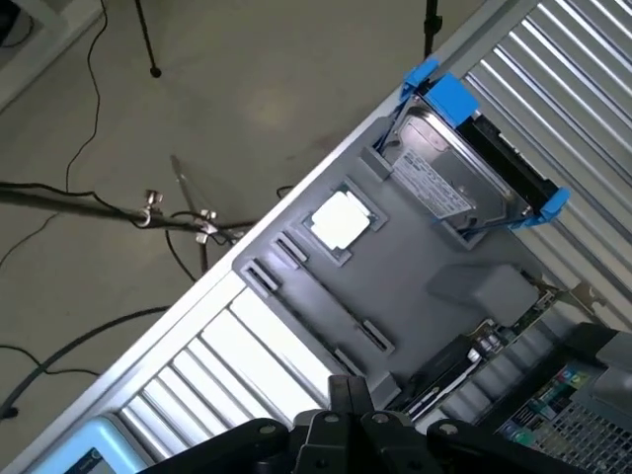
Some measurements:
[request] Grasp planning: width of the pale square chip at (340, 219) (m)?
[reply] 0.049 m
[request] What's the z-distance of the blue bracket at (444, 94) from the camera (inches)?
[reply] 8.5 in
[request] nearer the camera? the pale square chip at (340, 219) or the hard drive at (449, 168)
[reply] The hard drive
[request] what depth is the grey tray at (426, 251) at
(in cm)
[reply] 36.5 cm
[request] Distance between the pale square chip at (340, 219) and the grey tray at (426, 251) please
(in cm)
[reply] 8.7 cm
